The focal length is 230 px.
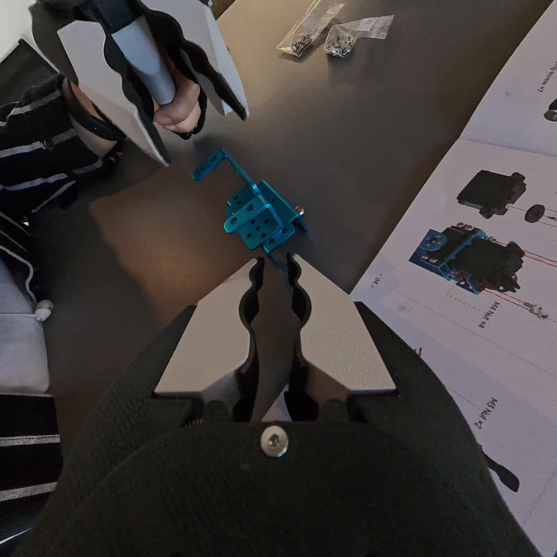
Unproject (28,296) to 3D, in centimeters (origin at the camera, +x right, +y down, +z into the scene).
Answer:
(-25.7, 1.9, 24.1)

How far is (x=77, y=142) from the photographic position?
0.259m

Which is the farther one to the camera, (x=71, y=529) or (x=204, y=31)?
(x=204, y=31)

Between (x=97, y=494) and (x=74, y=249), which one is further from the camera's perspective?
(x=74, y=249)

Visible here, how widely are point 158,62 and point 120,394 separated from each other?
0.223m

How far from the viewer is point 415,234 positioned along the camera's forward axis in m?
0.137

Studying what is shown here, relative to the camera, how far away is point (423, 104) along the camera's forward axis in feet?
0.539

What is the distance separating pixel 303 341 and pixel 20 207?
1.370ft

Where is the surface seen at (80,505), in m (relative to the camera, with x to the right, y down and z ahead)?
(-0.038, 0.043, 0.045)

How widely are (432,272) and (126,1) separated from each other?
9.66 inches

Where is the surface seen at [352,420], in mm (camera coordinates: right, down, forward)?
(20, 39, 64)

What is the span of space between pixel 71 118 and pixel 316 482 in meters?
0.365

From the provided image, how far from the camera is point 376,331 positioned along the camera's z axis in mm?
83

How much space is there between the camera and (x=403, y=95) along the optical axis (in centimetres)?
17.3

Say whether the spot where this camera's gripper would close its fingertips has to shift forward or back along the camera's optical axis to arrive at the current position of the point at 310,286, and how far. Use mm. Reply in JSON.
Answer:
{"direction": "back", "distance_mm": 49}

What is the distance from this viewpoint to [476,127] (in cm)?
14.1

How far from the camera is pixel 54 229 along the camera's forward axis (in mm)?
301

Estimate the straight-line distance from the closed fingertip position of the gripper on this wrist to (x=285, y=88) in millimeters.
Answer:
185

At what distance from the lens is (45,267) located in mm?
277

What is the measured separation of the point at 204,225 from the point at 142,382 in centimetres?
16.0

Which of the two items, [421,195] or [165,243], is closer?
[421,195]

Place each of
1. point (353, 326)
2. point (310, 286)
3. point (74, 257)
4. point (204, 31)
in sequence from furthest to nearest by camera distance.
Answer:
point (74, 257), point (204, 31), point (310, 286), point (353, 326)

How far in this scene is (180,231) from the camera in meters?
0.213

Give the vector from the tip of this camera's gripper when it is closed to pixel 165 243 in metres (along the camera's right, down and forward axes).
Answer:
(-0.102, -0.019, 0.062)

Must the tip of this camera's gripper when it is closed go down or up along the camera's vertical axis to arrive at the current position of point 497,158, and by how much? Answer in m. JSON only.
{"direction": "up", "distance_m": 0.055}

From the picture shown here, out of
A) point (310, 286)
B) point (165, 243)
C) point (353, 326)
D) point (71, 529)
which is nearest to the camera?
point (71, 529)

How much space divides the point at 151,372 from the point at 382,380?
0.067 m
